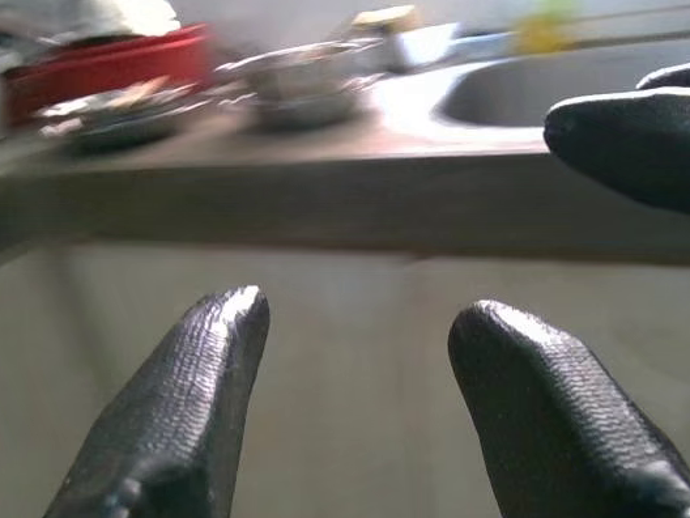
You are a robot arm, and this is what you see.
is point (47, 120) more distant from the lens than point (644, 296)
Return a boolean. True
Does the camera see point (237, 311) at a greater distance than point (431, 250)? Return a boolean. False
which one closer to camera, point (536, 365) or point (173, 45)? Point (536, 365)
Distance of point (235, 321) from the lens? 0.080 meters
how far point (431, 250) from point (173, 45) 0.634 meters
